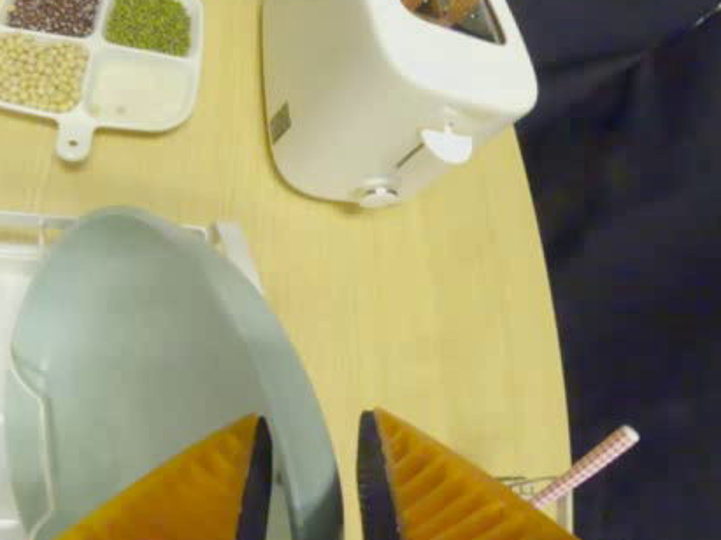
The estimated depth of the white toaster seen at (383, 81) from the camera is 320 mm.
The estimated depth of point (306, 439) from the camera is 134 mm.
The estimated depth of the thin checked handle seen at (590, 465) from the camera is 280 mm.
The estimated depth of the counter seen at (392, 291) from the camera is 463 mm.
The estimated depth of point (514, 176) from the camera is 585 mm.
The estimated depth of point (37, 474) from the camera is 247 mm.
